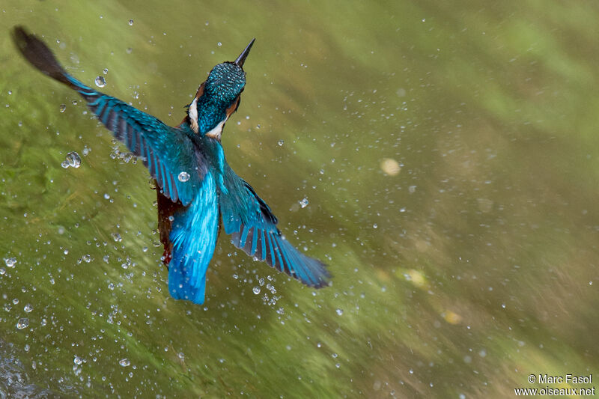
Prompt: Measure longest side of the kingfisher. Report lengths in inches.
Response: 9.1 inches

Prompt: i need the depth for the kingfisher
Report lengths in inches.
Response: 19.1 inches

